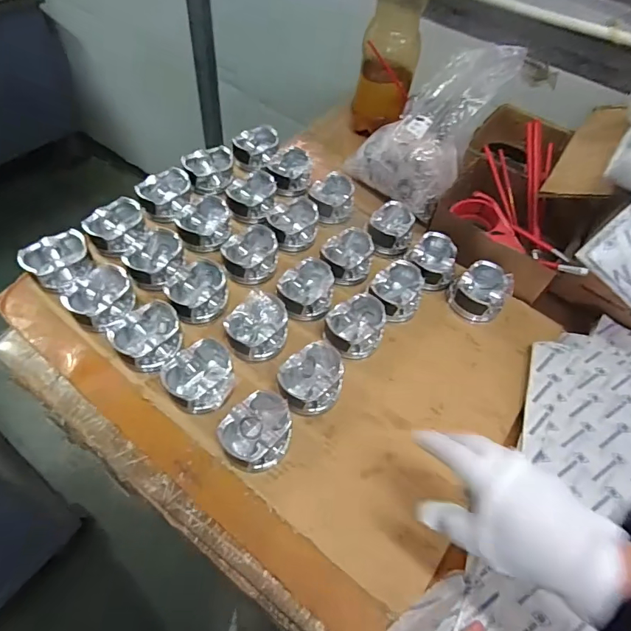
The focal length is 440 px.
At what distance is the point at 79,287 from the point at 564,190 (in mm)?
664

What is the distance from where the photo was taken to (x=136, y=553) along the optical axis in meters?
1.243

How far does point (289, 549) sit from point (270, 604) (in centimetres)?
5.1

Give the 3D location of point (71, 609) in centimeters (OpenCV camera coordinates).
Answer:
(-59.6, 71.7, 107.0)

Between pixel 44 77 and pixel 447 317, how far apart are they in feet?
5.979

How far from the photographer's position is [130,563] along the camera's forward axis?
1222 millimetres

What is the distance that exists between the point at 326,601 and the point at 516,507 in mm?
251

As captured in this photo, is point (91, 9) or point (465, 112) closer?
point (465, 112)

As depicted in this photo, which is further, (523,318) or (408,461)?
(523,318)

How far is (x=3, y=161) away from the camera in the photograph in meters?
1.738

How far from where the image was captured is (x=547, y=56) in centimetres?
76.4

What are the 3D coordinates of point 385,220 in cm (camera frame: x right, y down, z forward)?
(11.3, -15.3, 71.1)

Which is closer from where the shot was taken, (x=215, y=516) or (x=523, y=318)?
(x=215, y=516)

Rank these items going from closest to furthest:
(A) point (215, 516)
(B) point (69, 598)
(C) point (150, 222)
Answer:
(A) point (215, 516), (C) point (150, 222), (B) point (69, 598)

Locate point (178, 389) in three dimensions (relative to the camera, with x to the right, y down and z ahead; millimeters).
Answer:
(-166, 90, 534)

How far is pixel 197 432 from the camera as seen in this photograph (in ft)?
1.710

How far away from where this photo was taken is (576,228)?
69.7cm

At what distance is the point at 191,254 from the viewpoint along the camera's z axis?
2.140 feet

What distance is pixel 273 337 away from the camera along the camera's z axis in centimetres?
57.1

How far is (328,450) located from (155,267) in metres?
0.341

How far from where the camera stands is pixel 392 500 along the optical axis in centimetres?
49.5

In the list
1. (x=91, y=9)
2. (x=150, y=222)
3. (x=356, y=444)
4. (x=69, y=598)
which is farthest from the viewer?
(x=91, y=9)

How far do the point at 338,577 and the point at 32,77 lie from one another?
6.468 feet
